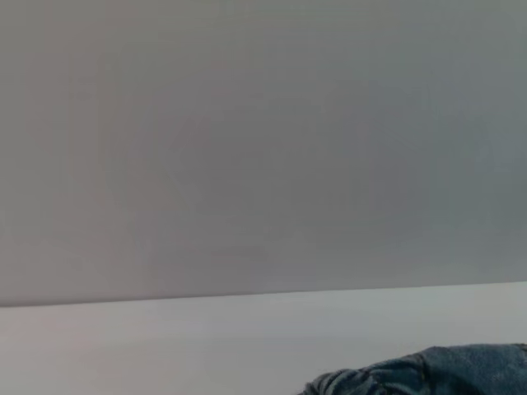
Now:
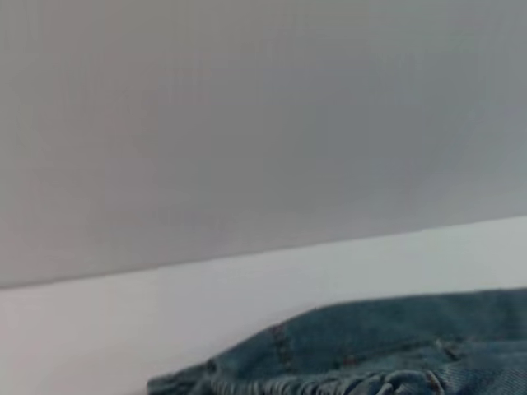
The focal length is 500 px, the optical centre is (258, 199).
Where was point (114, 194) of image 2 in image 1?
[214, 229]
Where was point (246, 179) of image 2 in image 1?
[334, 223]
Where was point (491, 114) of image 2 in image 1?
out of view
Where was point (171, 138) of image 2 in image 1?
[271, 181]
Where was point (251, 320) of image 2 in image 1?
[332, 360]
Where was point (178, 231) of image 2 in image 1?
[265, 268]
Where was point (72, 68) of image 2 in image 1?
[196, 116]
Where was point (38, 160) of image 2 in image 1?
[155, 194]
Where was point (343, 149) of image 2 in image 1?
[429, 201]
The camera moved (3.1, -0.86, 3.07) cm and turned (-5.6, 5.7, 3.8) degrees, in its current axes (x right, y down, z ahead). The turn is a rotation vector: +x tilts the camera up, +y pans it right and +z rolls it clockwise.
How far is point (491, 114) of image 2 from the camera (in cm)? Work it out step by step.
In image 1: out of view, so can't triangulate
Depth by eye ≈ 42.5 cm
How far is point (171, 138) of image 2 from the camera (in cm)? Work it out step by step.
In image 1: (271, 181)
Lens distortion: small
With the camera's turn undone = (271, 181) rotated by (5.6, -5.7, -3.8) degrees = (218, 132)
Shift in x = 218 − 171 = 47 px
Pixels from centre = 218 − 258 = -40 px
Depth = (focal length × move right − pixels from centre × move ahead) / shift = (500 × 3.1 − (-40) × 3.07) / 47 = (1550 − (-122.8)) / 47 = 1672.8 / 47 = 35.6 cm
